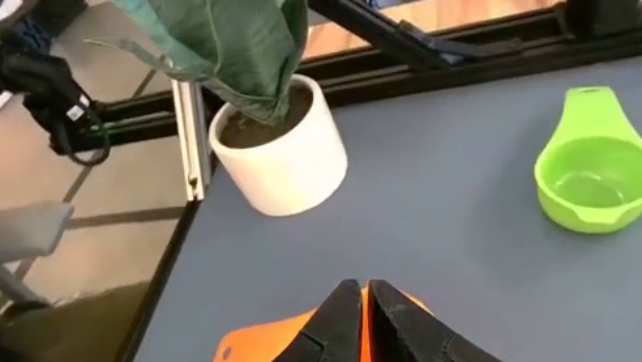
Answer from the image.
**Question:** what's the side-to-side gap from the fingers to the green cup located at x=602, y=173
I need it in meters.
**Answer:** 0.164 m right

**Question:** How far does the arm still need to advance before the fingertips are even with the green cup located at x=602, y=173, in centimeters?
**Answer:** 17.2 cm

